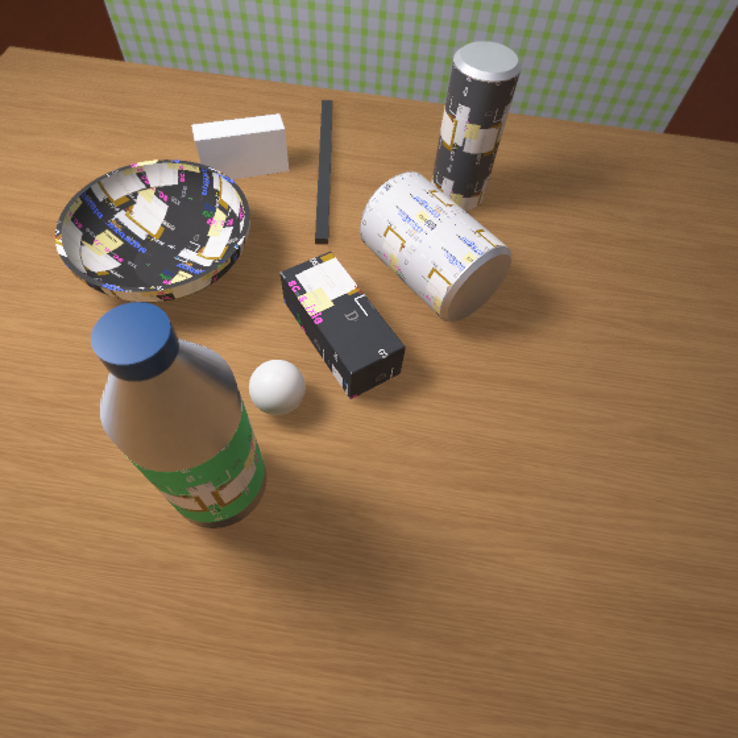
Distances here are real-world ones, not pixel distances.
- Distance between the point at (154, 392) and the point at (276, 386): 5.4 inches
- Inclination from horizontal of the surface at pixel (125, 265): 31 deg
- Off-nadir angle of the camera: 32 deg
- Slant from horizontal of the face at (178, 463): 90 deg
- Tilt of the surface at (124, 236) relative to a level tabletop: 35 deg
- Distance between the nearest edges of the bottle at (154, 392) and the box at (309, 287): 3.0 inches
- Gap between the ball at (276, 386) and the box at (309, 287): 1.0 inches
